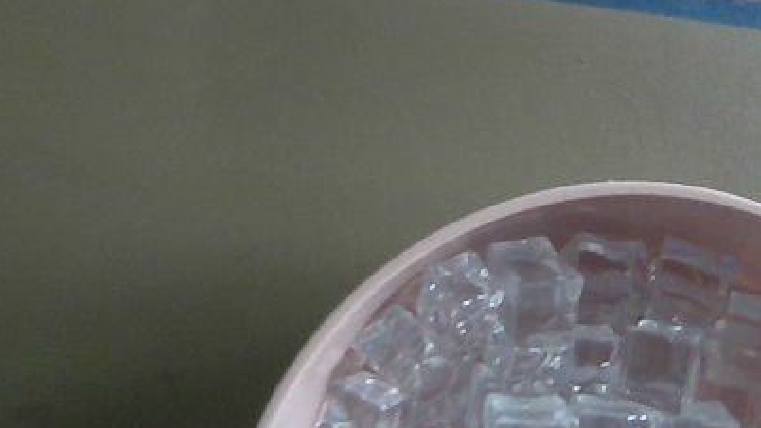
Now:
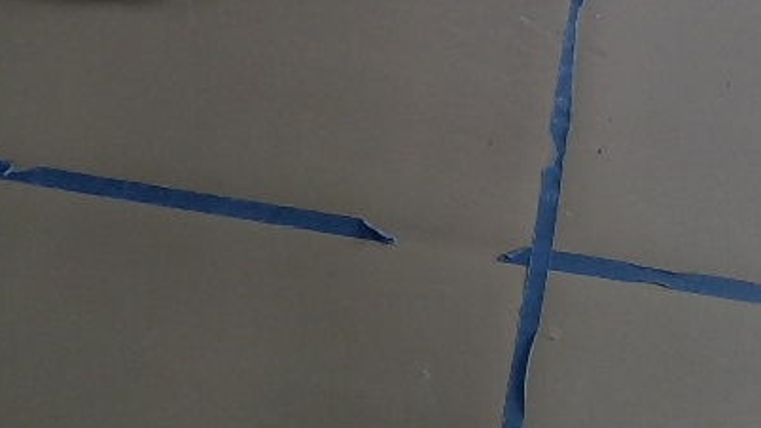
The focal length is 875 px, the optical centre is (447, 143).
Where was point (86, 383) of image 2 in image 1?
out of view
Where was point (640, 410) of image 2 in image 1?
[47, 101]
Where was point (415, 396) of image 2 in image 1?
out of view
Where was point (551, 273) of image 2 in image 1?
out of view
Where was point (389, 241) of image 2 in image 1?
out of view
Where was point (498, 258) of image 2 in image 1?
out of view
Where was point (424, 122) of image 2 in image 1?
out of view
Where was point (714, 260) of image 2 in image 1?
out of view
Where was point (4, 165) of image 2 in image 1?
out of view
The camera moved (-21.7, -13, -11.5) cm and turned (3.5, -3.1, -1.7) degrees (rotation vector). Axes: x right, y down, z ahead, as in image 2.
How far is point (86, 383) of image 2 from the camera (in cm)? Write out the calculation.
In image 1: out of view, so can't triangulate
Estimated depth ≈ 43.0 cm
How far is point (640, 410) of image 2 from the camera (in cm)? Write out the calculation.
In image 1: (47, 101)
Lens distortion: small
Without the rotation = (47, 101) rotated by (-3.5, 3.1, 1.7) degrees = (104, 144)
Disparity in x = 104 − 640 = -536 px
Pixels from centre = 104 − 447 = -343 px
Depth = (focal length × move right − pixels from centre × move ahead) / disparity = (875 × (-21.7) − (-343) × (-11.5)) / (-536) = (-18987.5 − 3944.5) / (-536) = -22932 / (-536) = 42.8 cm
